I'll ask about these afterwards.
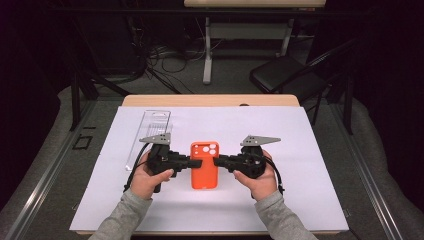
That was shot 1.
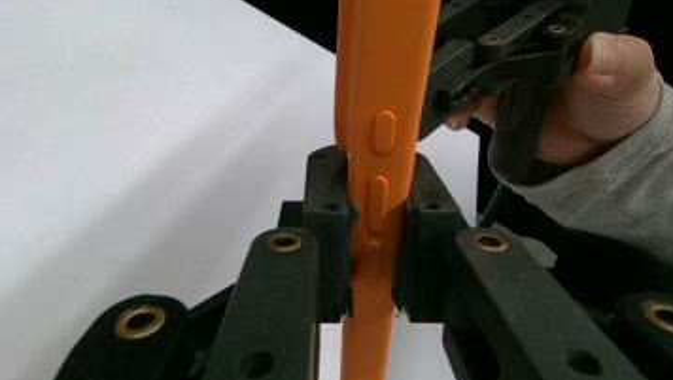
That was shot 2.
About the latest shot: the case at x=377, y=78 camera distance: 3 in.
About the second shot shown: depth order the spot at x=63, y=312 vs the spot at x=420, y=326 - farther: The spot at x=420, y=326.
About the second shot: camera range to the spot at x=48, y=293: 8 in.
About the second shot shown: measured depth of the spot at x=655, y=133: 9 in.
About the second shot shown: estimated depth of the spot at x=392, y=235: 4 in.
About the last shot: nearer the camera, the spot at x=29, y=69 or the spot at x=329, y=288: The spot at x=329, y=288.
